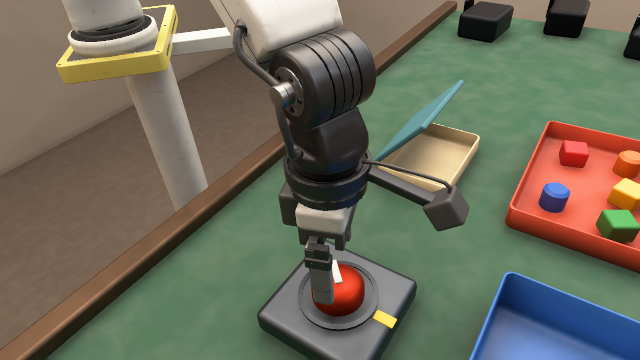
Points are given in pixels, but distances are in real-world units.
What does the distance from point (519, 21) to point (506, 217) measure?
0.792 m

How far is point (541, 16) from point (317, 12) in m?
2.433

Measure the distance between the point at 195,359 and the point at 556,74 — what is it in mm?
858

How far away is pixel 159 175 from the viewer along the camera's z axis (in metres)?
2.095

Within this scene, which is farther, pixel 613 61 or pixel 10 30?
pixel 10 30

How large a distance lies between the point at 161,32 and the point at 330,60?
1.853 ft

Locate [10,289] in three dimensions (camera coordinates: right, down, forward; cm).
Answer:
(-118.3, 41.9, 159.3)

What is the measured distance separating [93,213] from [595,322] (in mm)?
1988

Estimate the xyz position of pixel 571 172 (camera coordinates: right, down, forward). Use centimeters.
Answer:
(37.3, -1.1, 61.8)

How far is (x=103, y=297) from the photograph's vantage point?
479mm

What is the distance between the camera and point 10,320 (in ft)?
4.873

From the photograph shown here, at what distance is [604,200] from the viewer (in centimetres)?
56.9

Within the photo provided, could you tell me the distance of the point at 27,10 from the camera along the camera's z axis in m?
2.048

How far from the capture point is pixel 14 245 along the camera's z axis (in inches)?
69.88

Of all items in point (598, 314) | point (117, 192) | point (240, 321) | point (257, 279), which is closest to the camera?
point (598, 314)

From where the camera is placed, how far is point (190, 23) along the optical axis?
9.395 feet

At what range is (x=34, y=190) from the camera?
2063mm

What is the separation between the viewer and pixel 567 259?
50.1 cm

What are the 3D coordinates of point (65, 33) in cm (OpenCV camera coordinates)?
(-135.8, -78.2, 222.4)

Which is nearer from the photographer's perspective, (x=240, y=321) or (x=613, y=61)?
(x=240, y=321)

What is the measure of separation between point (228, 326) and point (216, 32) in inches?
21.07

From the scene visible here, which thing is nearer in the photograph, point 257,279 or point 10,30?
point 257,279

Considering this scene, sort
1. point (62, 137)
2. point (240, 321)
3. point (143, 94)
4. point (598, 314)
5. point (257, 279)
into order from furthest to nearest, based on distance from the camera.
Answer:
point (62, 137) > point (143, 94) > point (257, 279) > point (240, 321) > point (598, 314)
